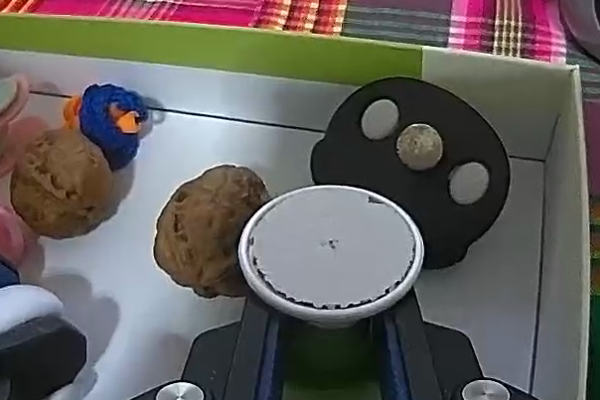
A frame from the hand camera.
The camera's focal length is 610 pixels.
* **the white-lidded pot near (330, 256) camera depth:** 10.7 centimeters
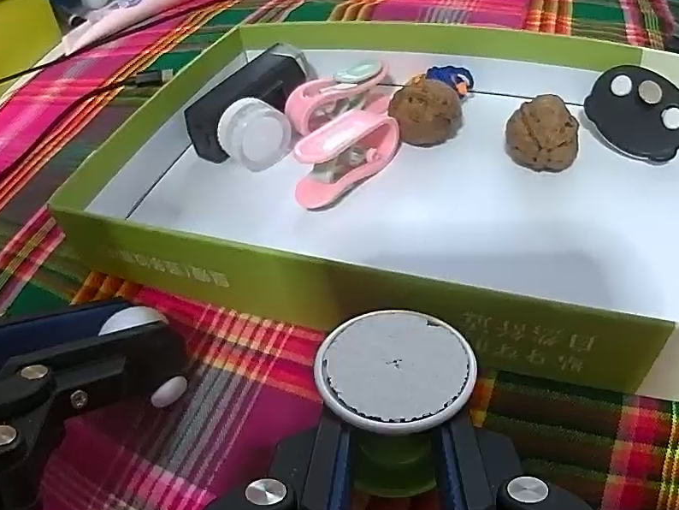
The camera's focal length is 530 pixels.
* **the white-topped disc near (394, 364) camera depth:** 10.7 centimeters
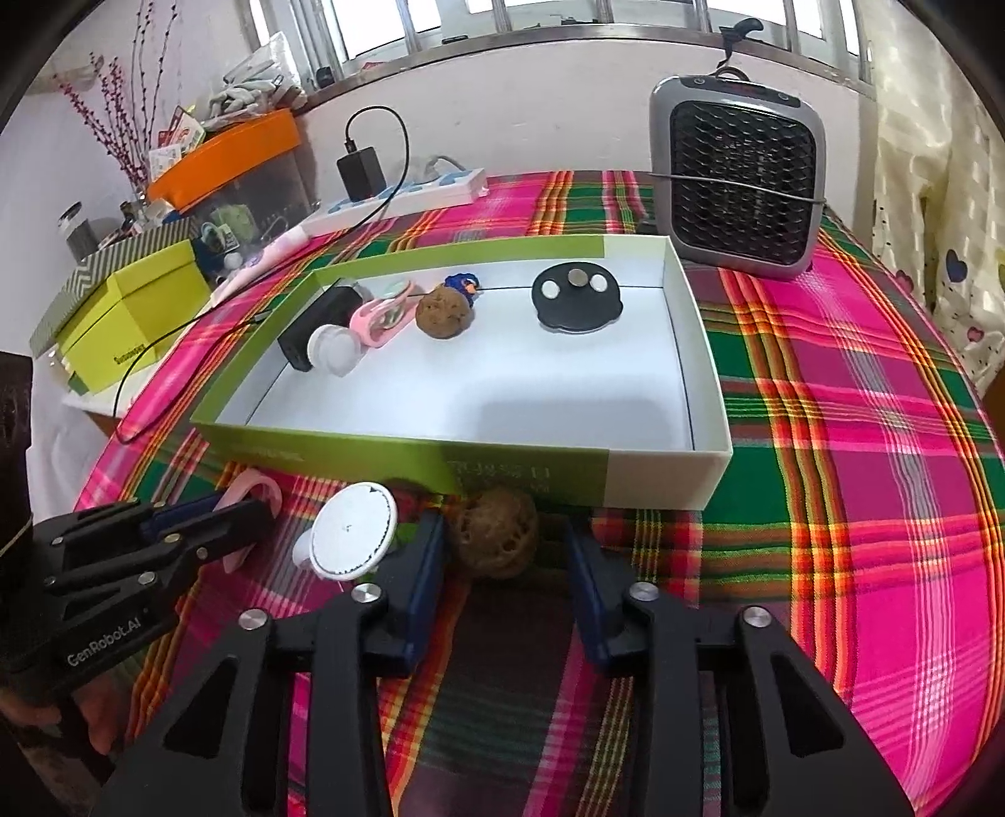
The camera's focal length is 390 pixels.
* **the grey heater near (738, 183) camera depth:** 16.1 centimeters
